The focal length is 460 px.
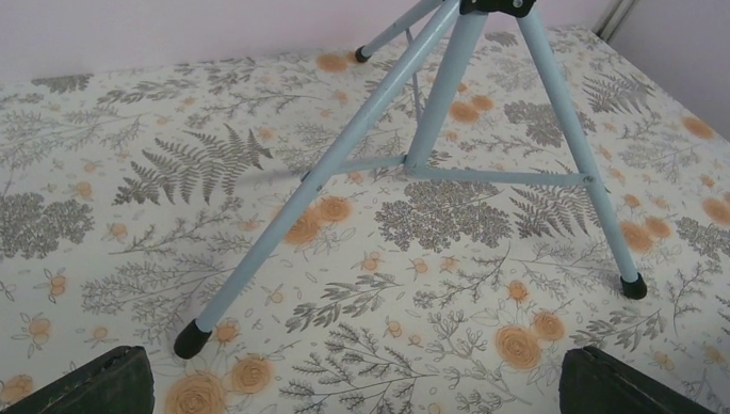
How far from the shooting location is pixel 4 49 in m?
0.443

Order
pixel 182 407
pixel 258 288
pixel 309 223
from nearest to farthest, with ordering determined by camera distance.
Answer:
1. pixel 182 407
2. pixel 258 288
3. pixel 309 223

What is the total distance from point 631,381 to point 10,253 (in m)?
0.426

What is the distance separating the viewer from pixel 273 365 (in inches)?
13.45

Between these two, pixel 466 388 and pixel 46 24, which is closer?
pixel 466 388

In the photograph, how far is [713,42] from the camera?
69.9 centimetres

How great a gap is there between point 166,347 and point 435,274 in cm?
23.1

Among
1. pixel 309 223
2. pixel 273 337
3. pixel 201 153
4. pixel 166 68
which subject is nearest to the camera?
pixel 273 337

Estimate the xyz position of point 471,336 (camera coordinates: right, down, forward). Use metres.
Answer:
(0.089, 0.109, 0.391)

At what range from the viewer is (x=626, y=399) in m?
0.074

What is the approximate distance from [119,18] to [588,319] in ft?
1.807

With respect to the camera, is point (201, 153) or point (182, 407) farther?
point (201, 153)

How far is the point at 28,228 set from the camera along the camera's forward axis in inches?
14.53

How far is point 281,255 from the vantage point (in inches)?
15.83

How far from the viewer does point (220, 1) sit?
0.504m

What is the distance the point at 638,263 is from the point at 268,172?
39.1cm

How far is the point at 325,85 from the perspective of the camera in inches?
22.30

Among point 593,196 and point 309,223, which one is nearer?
point 593,196

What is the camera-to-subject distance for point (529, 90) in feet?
2.135

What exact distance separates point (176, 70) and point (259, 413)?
0.397 m

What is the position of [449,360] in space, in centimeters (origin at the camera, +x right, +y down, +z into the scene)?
(6.7, 12.3, 37.3)

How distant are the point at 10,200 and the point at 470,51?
1.305 ft

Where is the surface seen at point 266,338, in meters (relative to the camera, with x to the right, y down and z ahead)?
(-0.076, 0.101, 0.354)
